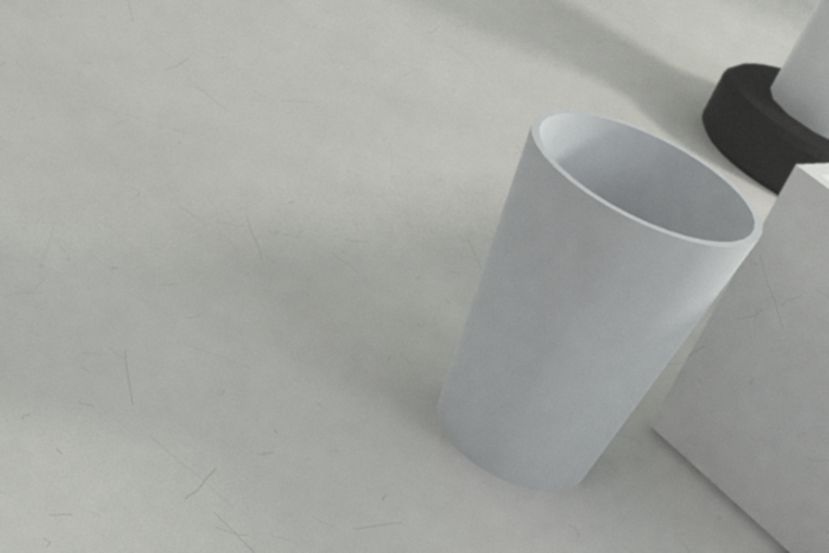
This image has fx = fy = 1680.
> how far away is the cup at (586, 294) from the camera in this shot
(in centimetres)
53.8 cm
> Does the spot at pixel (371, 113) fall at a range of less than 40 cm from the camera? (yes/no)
no
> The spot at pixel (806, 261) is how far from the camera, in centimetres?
60.0 cm
